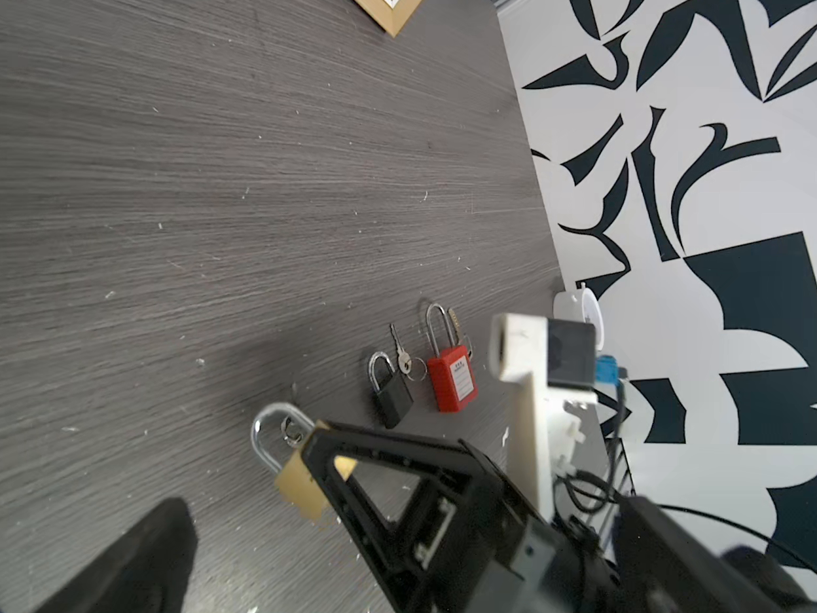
To crop this photo so the red padlock at x=447, y=364 stays in but the brass padlock at x=294, y=481 is cut off, which side should I trim from, left or right? left
Which side of the red padlock at x=447, y=364, left or right from the camera's view, is farther from the brass padlock at x=294, y=481 for a hand to reach in? right
